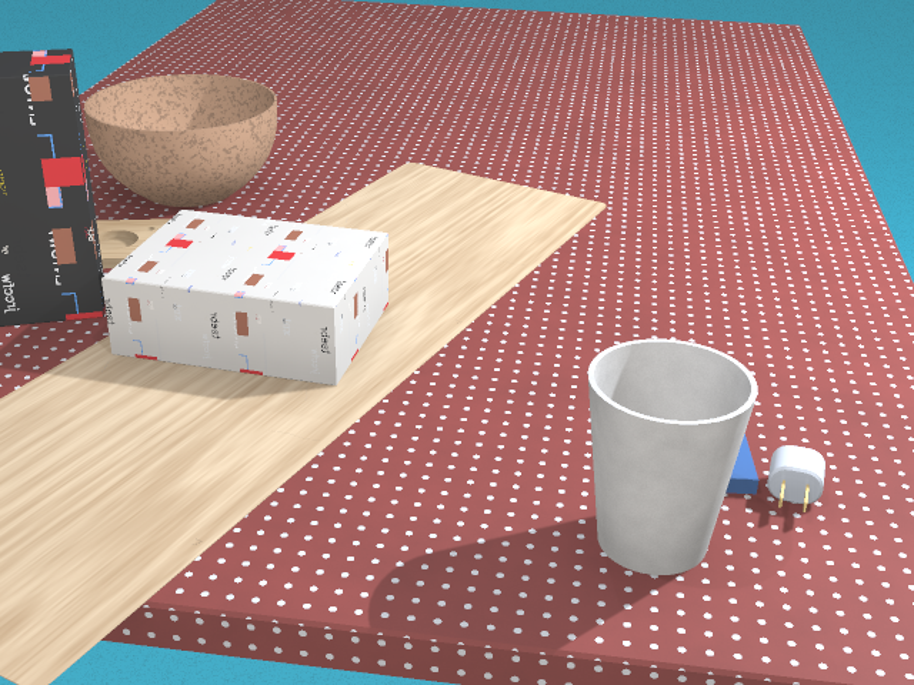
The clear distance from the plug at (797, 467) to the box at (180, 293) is 27.0 centimeters.
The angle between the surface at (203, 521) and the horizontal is 0 degrees.
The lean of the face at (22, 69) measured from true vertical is 89 degrees.
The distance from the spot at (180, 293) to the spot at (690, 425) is 35.5 centimeters.
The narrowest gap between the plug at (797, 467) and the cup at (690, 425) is 4.2 centimeters.
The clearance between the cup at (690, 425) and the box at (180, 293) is 19.7 centimeters.
